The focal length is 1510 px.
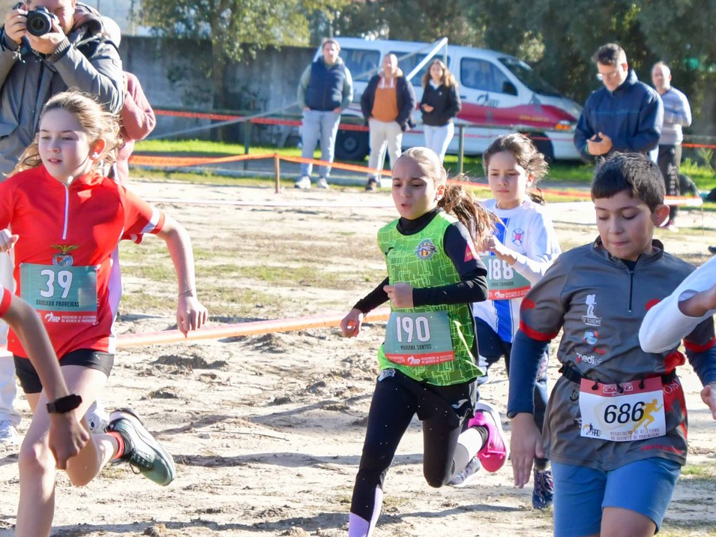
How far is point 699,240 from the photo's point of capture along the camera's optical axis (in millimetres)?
17997

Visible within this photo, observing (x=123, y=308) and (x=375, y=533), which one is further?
(x=123, y=308)

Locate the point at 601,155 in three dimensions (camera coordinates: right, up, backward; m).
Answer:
(2.08, 0.97, -12.84)

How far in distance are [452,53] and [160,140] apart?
6.54 m

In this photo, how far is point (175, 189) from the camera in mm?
21477

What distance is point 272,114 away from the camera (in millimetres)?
34215

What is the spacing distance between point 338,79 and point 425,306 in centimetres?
1803

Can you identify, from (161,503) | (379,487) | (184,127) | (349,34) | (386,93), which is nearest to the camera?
(379,487)

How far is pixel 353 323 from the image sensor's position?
235 inches

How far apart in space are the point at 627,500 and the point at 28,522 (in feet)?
6.84

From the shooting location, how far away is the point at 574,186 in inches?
1015

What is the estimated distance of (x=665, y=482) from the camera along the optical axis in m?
4.31

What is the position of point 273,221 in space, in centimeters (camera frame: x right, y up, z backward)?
(-102, 57, -1842)

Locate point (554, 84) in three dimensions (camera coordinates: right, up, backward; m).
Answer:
(4.55, 4.27, -34.86)

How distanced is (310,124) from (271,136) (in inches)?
293

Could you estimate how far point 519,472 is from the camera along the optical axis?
439cm

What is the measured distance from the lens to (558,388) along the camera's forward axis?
180 inches

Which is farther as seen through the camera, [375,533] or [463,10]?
[463,10]

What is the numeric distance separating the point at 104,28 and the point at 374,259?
8.00m

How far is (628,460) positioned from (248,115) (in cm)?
3055

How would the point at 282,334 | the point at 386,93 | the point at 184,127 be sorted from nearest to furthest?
the point at 282,334 < the point at 386,93 < the point at 184,127

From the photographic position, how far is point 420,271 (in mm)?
5883
